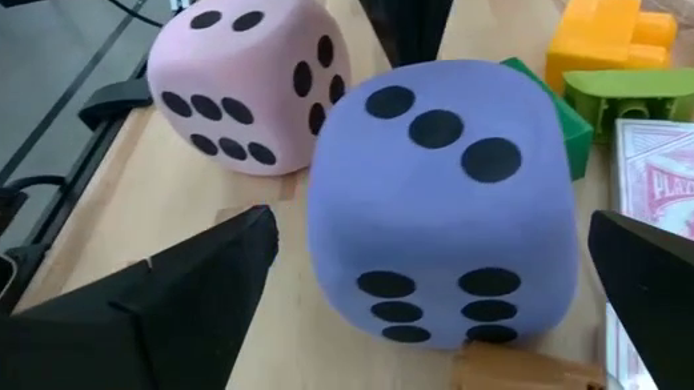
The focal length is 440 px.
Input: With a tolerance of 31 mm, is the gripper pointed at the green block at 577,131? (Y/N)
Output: N
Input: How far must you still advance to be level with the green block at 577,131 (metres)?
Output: approximately 0.082 m
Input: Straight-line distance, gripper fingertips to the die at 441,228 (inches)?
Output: approximately 0.2 in
